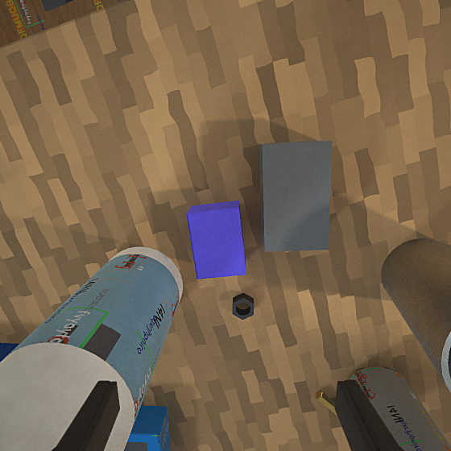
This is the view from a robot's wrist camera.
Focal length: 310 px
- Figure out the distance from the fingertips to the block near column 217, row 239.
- 115 mm.
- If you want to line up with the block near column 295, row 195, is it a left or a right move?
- Right.
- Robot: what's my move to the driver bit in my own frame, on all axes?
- Right 81 mm, down 133 mm, forward 129 mm.
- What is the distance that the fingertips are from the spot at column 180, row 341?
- 170 mm.
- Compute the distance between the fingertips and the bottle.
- 62 mm.
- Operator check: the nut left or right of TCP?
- Right.
